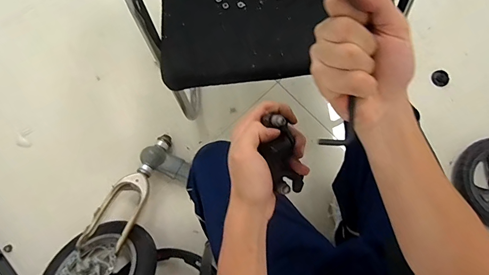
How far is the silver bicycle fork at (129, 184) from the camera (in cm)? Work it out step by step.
Edge pixels: (157, 138), (81, 255)
Actual span ≈ 38.8 cm
Span in the image = √((157 − 81)² + (255 − 138)²) = 140 px
Focal length ≈ 350 px
Depth = focal length × actual span / span in the image = 350 × 38.8 / 140 = 97.0 cm
